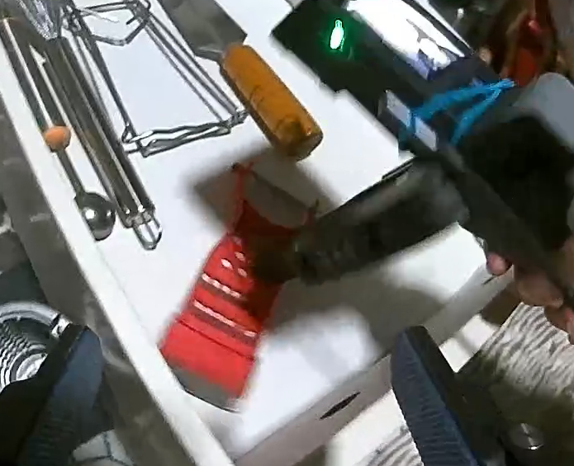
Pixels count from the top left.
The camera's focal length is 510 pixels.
the metal strainer near <8, 346> distance to camera:
179 mm
range offset the red grater-peeler near <218, 322> behind the spot at <469, 153>:
82 mm
the orange-handled scraper near <268, 96> vs the spot at <106, 228> nearer:
the spot at <106, 228>
closer one (the spot at <392, 269>, the spot at <111, 240>):
the spot at <111, 240>
